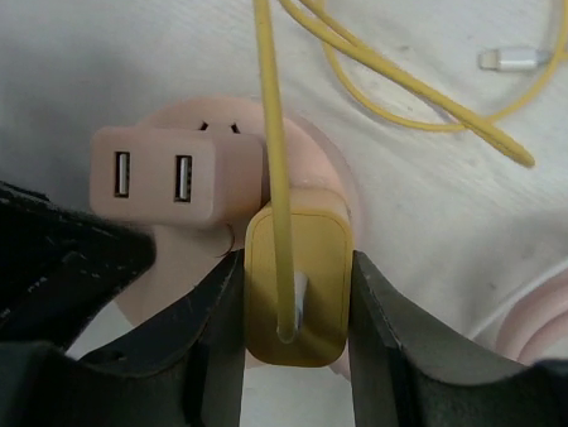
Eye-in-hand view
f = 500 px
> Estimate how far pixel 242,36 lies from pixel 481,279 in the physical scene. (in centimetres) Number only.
14.4
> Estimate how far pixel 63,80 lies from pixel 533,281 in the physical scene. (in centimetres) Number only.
21.7
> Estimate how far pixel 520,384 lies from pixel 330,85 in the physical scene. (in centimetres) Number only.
17.7
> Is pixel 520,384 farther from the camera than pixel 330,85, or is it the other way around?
pixel 330,85
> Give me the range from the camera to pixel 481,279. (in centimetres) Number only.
21.1
